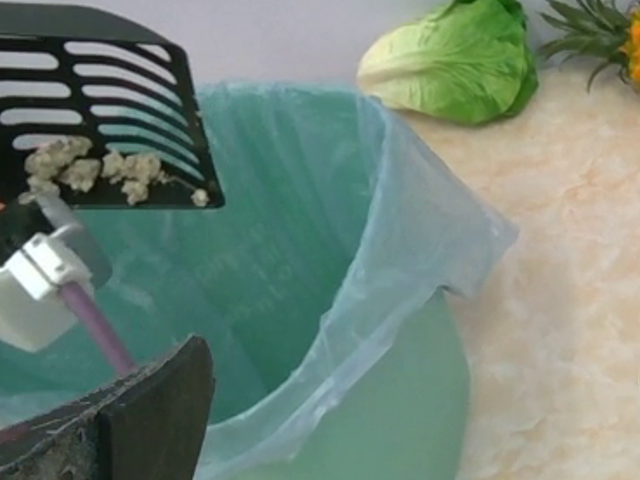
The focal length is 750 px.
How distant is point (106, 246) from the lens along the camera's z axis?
0.47 meters

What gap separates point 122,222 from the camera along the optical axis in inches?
18.35

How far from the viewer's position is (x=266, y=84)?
1.423ft

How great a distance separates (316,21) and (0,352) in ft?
1.62

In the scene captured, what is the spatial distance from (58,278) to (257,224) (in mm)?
228

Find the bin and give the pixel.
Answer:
(302, 354)

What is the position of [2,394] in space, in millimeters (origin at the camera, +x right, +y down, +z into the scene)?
(-146, 72, 377)

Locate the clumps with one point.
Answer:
[101, 167]

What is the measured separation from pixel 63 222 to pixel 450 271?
0.18 metres

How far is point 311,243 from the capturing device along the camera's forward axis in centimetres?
49.9

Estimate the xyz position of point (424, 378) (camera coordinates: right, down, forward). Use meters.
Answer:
(0.063, 0.084, 0.450)

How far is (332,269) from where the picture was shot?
1.663ft

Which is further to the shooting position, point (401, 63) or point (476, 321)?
point (401, 63)

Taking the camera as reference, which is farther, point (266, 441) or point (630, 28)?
point (630, 28)

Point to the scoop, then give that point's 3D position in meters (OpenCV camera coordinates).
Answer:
[58,90], at (-0.107, -0.062, 0.336)

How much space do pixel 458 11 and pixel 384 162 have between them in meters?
0.41

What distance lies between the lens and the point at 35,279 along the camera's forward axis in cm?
27.3

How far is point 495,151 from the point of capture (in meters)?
0.71

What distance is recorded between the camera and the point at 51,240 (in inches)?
10.86
